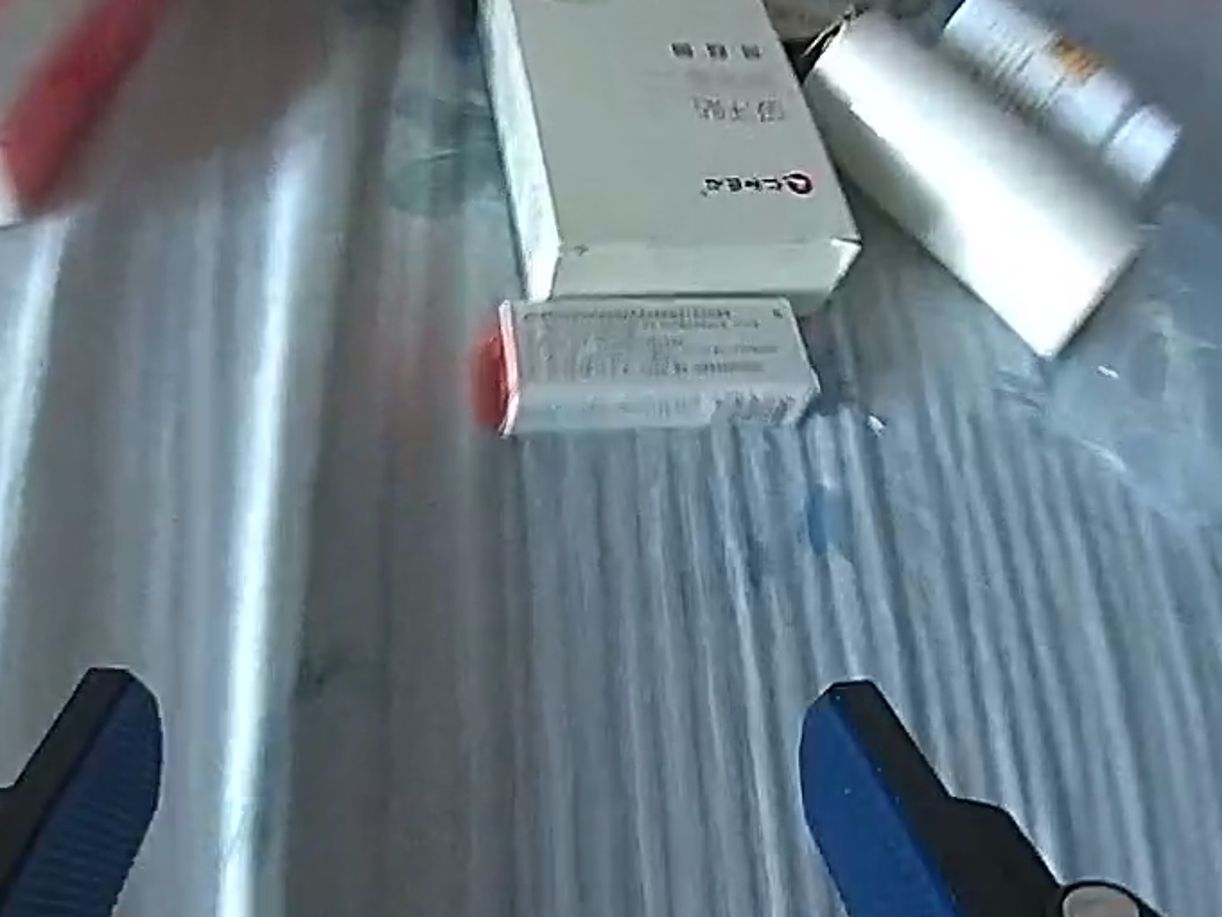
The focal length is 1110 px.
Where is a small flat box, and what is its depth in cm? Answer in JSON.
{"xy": [646, 366], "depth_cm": 24.0}
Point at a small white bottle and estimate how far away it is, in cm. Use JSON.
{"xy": [1059, 79], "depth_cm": 27.5}
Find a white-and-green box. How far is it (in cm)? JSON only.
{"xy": [646, 97], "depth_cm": 26.0}
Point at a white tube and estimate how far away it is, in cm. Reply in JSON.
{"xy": [969, 187], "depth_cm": 25.4}
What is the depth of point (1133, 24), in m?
0.366
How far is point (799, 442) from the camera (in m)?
0.251
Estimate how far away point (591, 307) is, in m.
0.244
